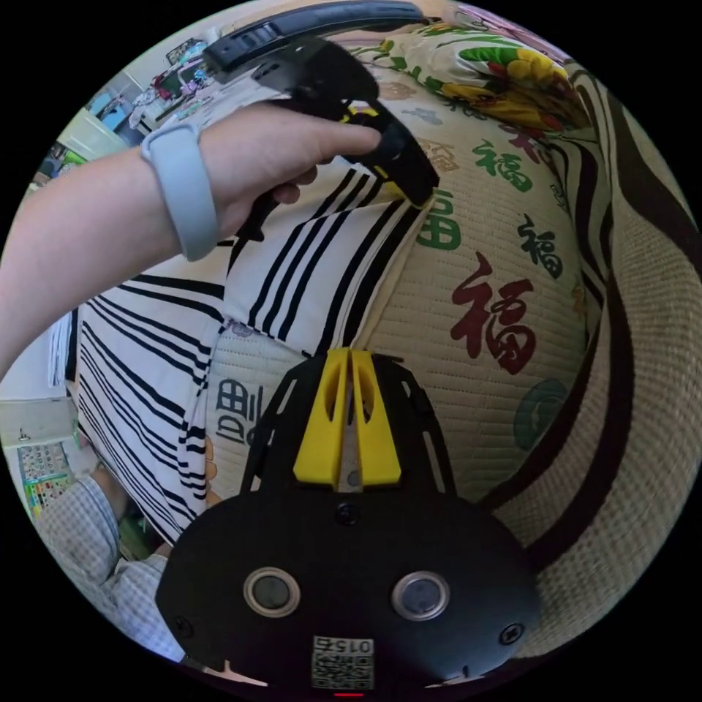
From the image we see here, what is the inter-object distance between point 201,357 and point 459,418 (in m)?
0.278

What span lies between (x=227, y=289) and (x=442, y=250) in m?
0.229

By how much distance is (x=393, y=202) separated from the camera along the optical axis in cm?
17.9

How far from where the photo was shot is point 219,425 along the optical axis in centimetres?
19.0

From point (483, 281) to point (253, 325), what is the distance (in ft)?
0.780

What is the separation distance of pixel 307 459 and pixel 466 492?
21.3 centimetres

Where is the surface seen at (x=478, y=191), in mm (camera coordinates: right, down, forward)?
(159, -212, 180)

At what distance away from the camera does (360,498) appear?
48 mm

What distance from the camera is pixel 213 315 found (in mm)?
190

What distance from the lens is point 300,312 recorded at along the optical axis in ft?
0.602

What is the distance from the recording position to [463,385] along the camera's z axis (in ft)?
0.588

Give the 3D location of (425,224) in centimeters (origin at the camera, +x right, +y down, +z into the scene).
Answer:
(7.6, -14.3, 18.3)

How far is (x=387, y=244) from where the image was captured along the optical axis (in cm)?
18.0

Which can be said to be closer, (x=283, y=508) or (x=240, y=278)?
(x=283, y=508)

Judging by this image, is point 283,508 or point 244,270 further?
point 244,270

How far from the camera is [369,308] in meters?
0.183

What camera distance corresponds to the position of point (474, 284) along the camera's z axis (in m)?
0.180

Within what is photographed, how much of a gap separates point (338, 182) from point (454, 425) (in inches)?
11.32

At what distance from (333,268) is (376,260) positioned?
0.042m

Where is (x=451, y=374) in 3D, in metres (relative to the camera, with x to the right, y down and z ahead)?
(0.092, 0.014, 0.180)
